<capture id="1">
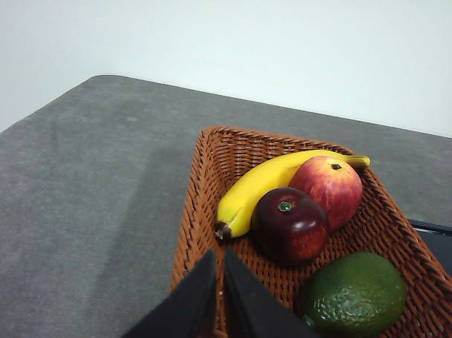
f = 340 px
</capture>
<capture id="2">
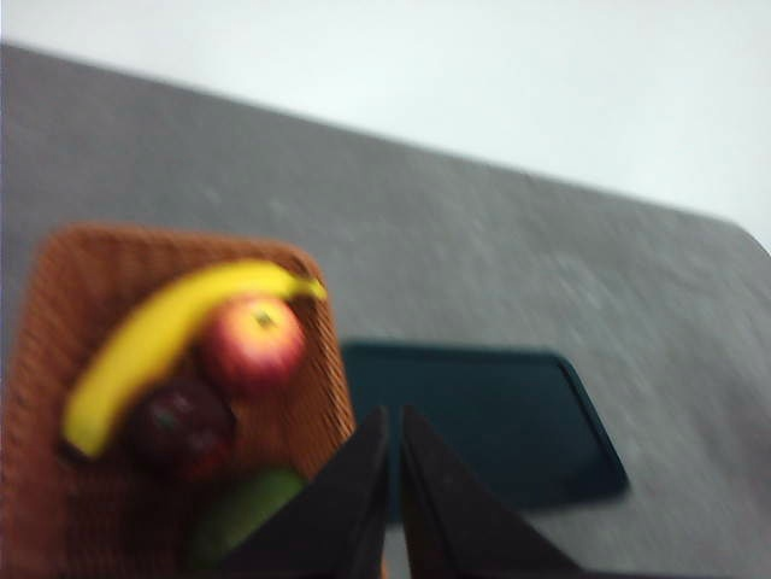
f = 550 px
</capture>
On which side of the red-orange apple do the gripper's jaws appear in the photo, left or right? right
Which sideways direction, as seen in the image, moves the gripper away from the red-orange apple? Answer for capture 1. left
